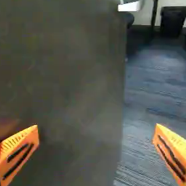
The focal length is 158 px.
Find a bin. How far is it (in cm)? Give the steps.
Position in the image: (174, 19)
Opposite edges: (161, 21), (184, 22)
Apparent size = √((184 - 161)² + (22 - 21)²) = 23 px
Physical size ≈ 31.9 cm
Depth = focal length × physical size / apparent size = 158 × 31.9 / 23 = 219.1 cm
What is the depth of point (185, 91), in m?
1.504
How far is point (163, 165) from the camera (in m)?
1.017
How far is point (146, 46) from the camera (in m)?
2.263
